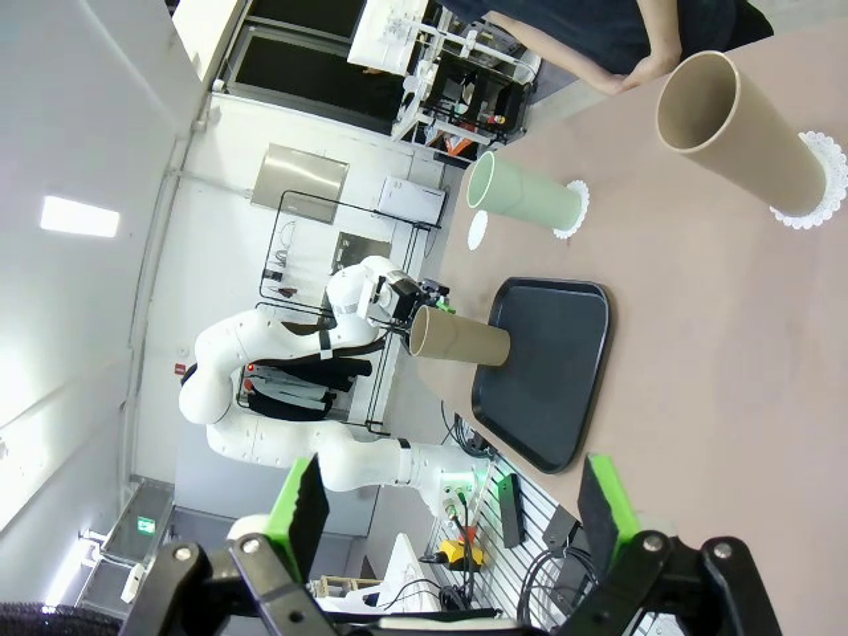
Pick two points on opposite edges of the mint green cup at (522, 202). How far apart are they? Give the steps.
Physical size ≈ 7.1 cm
Edges: (519, 219), (530, 172)
Apparent size = √((530 − 519)² + (219 − 172)²) = 48 px
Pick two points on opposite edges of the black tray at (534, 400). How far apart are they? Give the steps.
Physical size ≈ 26.4 cm
Edges: (519, 452), (561, 280)
Apparent size = √((561 − 519)² + (452 − 280)²) = 177 px
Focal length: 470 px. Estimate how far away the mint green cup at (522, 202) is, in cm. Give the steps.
Distance from the camera = focal length × physical size / apparent size = 470 × 7.1 / 48 = 69.5 cm
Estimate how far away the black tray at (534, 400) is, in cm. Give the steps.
Distance from the camera = focal length × physical size / apparent size = 470 × 26.4 / 177 = 70.1 cm
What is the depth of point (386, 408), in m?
4.851
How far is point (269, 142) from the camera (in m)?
4.214
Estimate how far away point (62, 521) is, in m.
2.705
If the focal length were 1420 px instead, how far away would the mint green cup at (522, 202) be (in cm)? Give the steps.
Distance from the camera = focal length × physical size / apparent size = 1420 × 7.1 / 48 = 210.0 cm
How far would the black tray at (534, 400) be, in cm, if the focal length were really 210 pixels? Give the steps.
Distance from the camera = focal length × physical size / apparent size = 210 × 26.4 / 177 = 31.3 cm
